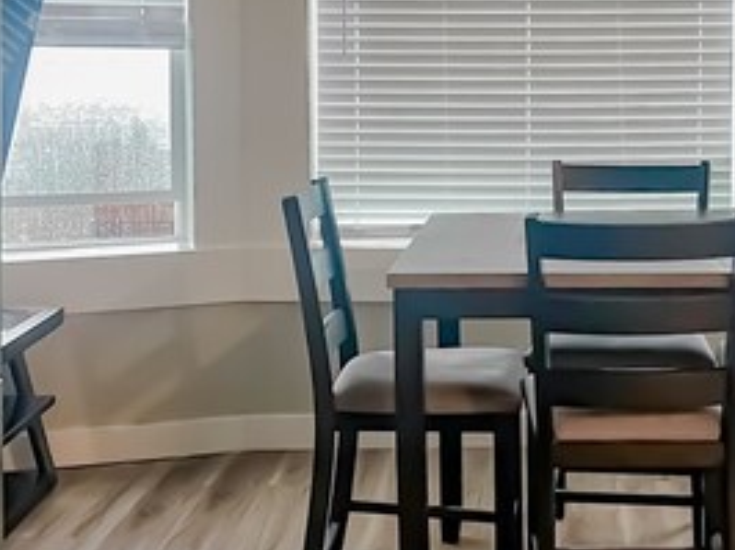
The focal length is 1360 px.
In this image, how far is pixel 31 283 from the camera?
4516mm

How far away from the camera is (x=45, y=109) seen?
15.0 ft

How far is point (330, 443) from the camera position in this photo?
2927 mm

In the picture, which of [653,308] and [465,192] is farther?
[465,192]

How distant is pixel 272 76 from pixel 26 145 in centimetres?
84

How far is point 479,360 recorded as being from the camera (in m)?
3.10

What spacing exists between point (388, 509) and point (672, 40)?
2.33m

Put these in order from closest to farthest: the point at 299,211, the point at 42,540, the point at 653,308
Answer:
the point at 653,308, the point at 299,211, the point at 42,540

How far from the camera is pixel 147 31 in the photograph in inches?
182

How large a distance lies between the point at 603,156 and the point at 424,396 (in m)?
2.24

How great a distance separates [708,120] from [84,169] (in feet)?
7.03

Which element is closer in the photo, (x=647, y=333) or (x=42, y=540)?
(x=647, y=333)

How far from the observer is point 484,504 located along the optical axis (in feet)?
13.4

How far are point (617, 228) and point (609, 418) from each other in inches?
17.2

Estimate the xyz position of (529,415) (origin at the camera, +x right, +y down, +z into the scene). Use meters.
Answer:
(0.35, 0.30, 2.89)

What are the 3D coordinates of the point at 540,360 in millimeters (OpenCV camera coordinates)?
(328, 162, 2554)

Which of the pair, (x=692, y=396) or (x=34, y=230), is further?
(x=34, y=230)

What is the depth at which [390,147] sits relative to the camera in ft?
15.7

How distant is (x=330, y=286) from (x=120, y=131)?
165cm

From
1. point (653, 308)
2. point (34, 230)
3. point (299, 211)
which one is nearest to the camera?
point (653, 308)

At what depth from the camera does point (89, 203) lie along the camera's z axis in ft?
15.2

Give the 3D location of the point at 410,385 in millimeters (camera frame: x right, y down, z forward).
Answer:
(85, 217, 2664)

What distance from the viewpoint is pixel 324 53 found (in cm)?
476
